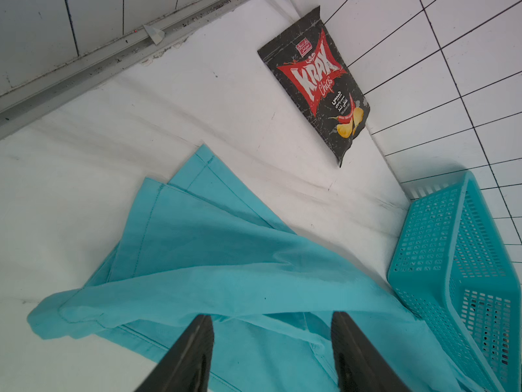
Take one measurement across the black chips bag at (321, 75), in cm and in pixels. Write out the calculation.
True size ~ 20.2 cm
Endpoints: (287, 28), (361, 129)
Size in pixels = sqrt((361 - 287)**2 + (129 - 28)**2) = 125 px
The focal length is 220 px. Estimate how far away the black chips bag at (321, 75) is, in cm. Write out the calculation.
Distance from the camera = focal length * true size / size in pixels = 220 * 20.2 / 125 = 35.6 cm
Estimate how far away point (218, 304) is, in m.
0.189
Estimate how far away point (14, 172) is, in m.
0.161
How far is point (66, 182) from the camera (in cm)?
17.7
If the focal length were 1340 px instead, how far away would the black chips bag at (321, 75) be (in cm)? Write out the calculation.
Distance from the camera = focal length * true size / size in pixels = 1340 * 20.2 / 125 = 216.5 cm
